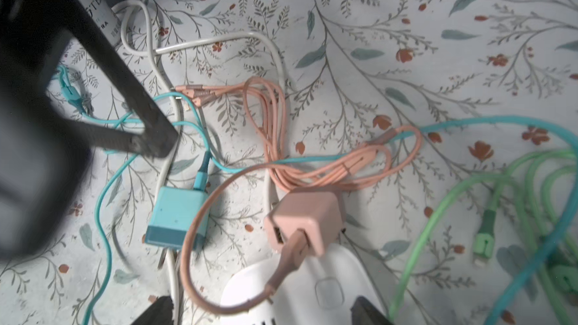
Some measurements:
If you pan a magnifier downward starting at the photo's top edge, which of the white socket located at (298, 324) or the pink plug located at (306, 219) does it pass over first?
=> the pink plug
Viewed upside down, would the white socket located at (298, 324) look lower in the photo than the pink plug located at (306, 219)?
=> no
